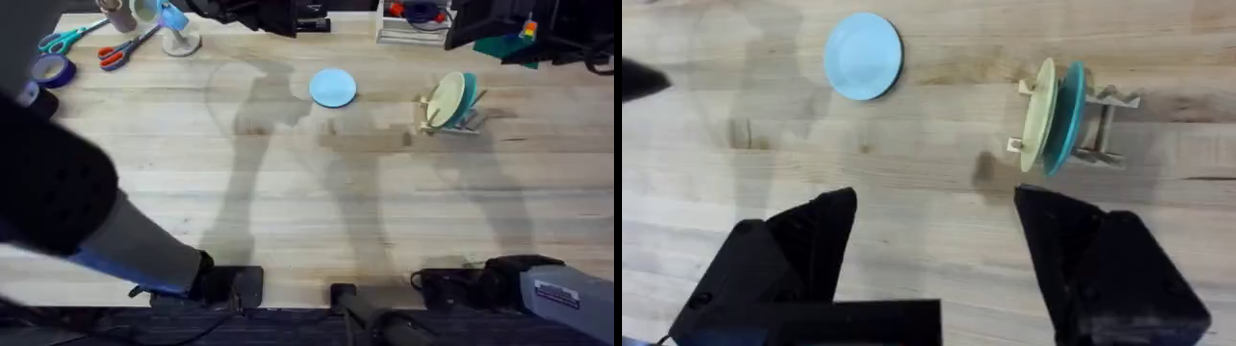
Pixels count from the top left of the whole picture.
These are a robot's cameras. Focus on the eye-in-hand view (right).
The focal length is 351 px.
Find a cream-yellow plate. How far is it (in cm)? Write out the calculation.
Pixel: (1041, 114)
Opposite edges: (1024, 170), (1053, 61)
Size in the image = sqrt((1053 - 1024)^2 + (170 - 61)^2) = 113 px
True size ≈ 10.4 cm
Distance from the camera = focal length * true size / size in the image = 351 * 10.4 / 113 = 32.3 cm
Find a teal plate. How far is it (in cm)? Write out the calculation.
Pixel: (1068, 118)
Opposite edges: (1054, 173), (1081, 62)
Size in the image = sqrt((1081 - 1054)^2 + (173 - 62)^2) = 114 px
True size ≈ 9.9 cm
Distance from the camera = focal length * true size / size in the image = 351 * 9.9 / 114 = 30.5 cm
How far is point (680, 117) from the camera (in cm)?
58.2
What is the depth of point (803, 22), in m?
0.50
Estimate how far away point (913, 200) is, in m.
0.47
